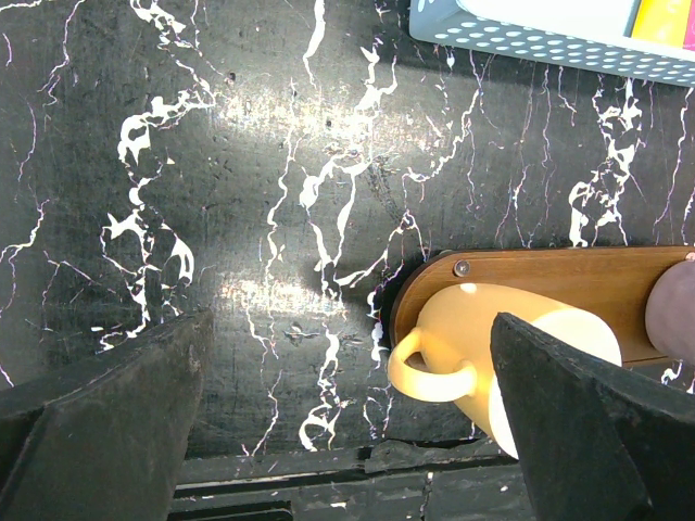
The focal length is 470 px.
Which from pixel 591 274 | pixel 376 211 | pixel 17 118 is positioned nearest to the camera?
pixel 17 118

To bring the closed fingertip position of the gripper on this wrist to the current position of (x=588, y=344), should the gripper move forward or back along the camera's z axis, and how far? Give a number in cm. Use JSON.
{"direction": "forward", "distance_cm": 7.8}

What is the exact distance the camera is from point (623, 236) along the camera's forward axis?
38.9cm

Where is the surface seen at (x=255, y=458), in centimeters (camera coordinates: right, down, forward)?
(-6.4, 13.9, 32.7)

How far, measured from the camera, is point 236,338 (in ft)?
1.007

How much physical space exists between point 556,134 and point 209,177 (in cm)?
25.5

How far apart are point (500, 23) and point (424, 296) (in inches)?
6.51

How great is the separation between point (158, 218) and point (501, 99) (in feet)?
0.805

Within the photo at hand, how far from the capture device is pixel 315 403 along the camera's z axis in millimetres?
332

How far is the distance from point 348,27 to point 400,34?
3.5cm

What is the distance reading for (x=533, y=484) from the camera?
0.114m

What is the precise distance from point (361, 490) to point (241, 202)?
0.238m

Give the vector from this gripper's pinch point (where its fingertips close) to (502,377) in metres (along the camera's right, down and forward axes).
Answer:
(0.045, 0.016, -0.011)

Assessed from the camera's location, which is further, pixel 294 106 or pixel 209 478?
pixel 209 478

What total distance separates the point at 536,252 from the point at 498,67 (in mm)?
133

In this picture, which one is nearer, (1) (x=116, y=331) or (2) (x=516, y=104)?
(1) (x=116, y=331)

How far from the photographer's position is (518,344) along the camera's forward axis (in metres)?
0.125

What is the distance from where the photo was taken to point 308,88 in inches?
11.51

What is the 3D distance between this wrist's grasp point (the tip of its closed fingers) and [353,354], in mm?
191

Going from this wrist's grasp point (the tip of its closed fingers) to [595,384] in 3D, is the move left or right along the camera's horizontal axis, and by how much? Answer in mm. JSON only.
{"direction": "right", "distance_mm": 46}

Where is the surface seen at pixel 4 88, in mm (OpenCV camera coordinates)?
(-179, -90, 247)

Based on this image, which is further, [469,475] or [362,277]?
[469,475]

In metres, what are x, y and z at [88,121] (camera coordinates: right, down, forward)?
(-0.143, -0.077, 0.261)

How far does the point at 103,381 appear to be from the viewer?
8.8 centimetres

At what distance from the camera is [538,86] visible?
1.113ft

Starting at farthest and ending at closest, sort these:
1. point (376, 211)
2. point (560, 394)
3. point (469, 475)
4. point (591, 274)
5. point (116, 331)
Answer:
1. point (469, 475)
2. point (591, 274)
3. point (376, 211)
4. point (116, 331)
5. point (560, 394)

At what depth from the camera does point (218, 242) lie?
0.962ft
